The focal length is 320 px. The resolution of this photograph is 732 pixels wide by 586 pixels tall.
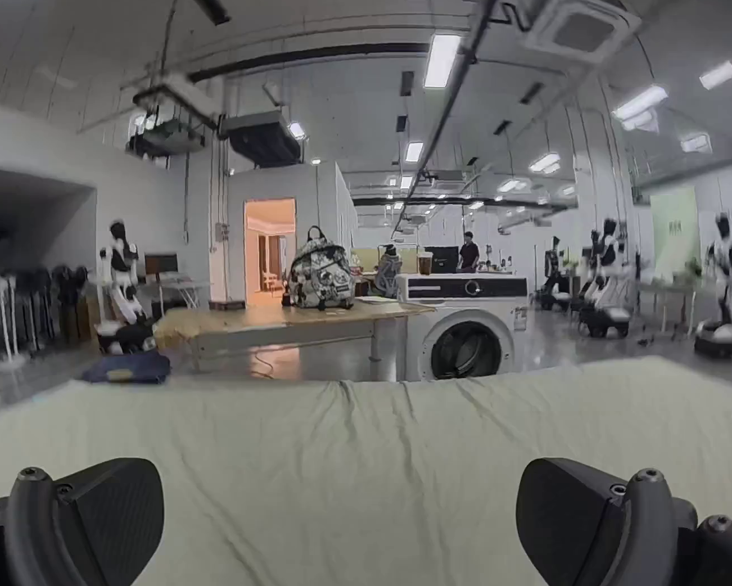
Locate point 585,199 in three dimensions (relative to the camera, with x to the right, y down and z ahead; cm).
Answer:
(470.2, -198.8, 567.7)

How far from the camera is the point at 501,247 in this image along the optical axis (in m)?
7.518

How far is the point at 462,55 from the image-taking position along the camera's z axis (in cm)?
339.7

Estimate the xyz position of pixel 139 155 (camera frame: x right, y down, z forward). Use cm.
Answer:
(-420.3, -267.4, 468.9)

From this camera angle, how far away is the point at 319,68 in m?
5.520

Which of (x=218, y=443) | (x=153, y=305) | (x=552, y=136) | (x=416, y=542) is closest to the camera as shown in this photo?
(x=416, y=542)

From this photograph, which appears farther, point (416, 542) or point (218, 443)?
point (218, 443)

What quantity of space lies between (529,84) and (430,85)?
4.083 meters

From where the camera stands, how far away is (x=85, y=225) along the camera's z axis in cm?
351.4

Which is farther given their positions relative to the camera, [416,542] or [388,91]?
[388,91]

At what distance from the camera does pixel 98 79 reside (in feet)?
10.264

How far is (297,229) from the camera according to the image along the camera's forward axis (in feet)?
20.745

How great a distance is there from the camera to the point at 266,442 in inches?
20.56

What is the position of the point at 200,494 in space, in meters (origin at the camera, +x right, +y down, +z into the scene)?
(-0.227, 0.285, 0.351)

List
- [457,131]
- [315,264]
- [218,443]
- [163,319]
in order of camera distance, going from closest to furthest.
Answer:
[218,443] → [163,319] → [315,264] → [457,131]

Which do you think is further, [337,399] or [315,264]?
[315,264]

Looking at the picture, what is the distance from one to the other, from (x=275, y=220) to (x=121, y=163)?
3437 mm

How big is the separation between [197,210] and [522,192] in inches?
304.47

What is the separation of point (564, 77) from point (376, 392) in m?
8.064

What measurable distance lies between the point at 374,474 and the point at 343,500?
78 mm

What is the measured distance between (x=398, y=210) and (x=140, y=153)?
6.079 metres

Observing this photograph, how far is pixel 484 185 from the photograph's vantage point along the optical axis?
25.861 ft

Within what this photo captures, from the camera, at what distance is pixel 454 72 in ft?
12.805
